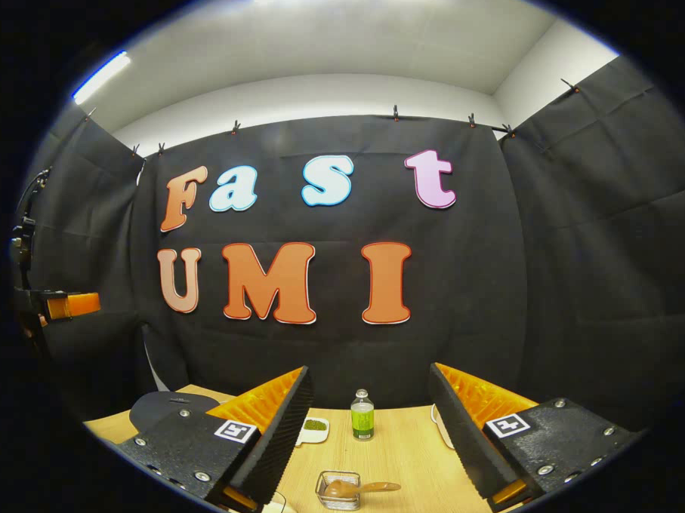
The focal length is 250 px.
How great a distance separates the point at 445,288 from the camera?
2.522ft

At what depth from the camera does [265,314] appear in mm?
808

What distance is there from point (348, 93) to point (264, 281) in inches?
63.00

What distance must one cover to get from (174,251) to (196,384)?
2.286 feet

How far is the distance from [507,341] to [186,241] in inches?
54.55

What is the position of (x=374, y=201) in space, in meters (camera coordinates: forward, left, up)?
(0.829, -0.112, 0.220)

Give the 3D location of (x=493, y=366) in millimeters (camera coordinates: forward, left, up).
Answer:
(701, -565, -480)

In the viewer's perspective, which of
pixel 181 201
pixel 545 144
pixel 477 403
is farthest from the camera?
pixel 181 201

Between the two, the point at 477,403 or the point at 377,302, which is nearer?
the point at 477,403

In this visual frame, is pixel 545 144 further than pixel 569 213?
Yes

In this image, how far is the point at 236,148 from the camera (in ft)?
3.07

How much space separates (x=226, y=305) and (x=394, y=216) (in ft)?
2.37

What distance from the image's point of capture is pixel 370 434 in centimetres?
49.2

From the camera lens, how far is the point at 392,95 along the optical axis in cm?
140.9

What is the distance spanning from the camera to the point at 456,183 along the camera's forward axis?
32.45 inches

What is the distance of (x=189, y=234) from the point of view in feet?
2.91

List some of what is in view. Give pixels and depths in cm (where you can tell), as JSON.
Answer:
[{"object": "green bottle", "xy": [362, 416], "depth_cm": 49.5}, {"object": "wooden table", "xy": [402, 444]}, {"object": "square glass dish", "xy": [338, 489]}]

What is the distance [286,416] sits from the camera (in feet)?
0.30
